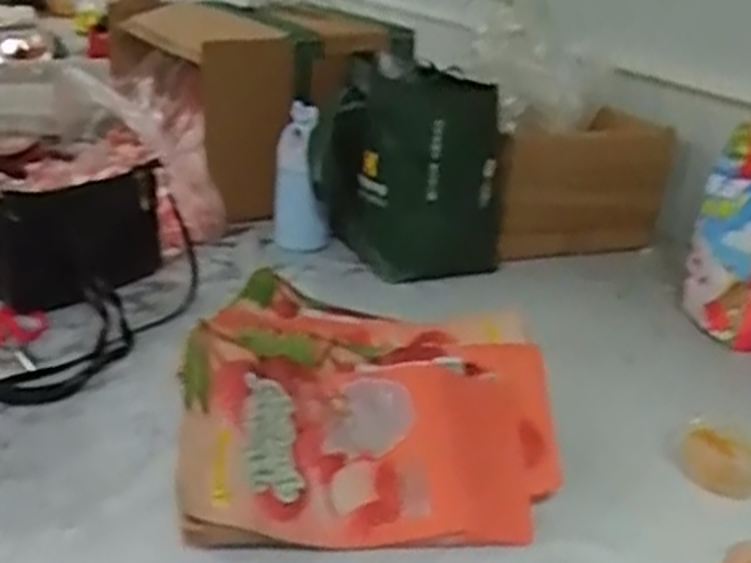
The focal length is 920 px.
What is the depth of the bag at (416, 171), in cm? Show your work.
Edge pixels: (415, 65), (415, 280)
Physical span ~ 29.2 cm
Span in pixels = 280 - 65 = 215 px
Depth = focal length * physical span / span in pixels = 920 * 29.2 / 215 = 124.9 cm
